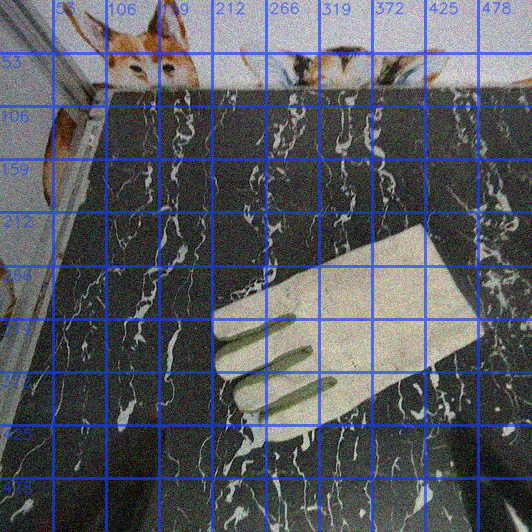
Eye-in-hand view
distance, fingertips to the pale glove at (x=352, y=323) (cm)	21.3
